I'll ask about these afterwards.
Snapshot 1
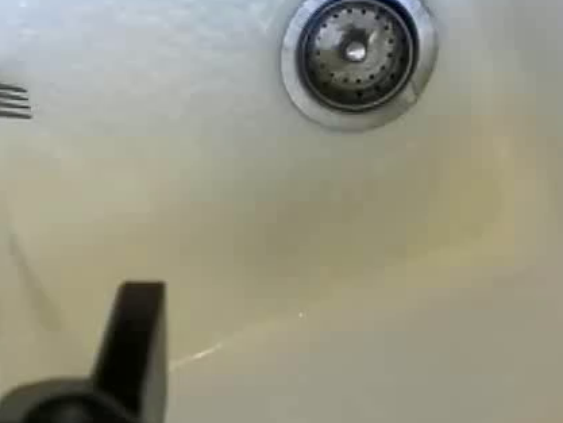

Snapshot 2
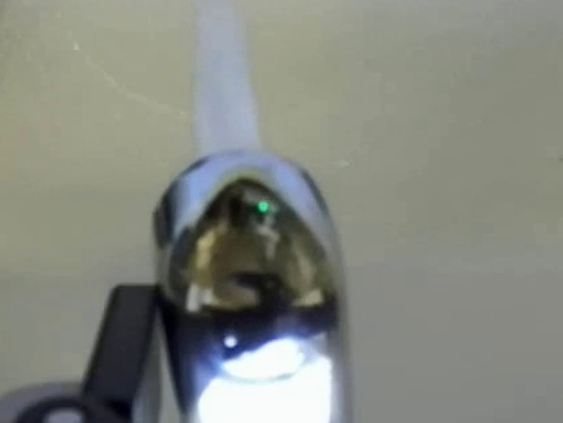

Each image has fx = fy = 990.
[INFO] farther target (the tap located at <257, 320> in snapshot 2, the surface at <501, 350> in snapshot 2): the surface at <501, 350> in snapshot 2
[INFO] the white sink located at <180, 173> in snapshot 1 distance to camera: 707mm
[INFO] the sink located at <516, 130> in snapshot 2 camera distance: 533mm
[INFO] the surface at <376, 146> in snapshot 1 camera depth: 725mm
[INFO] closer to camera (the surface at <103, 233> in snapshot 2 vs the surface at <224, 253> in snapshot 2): the surface at <224, 253> in snapshot 2
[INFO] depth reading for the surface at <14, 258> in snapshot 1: 711mm
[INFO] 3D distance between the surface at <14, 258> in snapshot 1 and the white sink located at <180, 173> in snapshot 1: 136mm
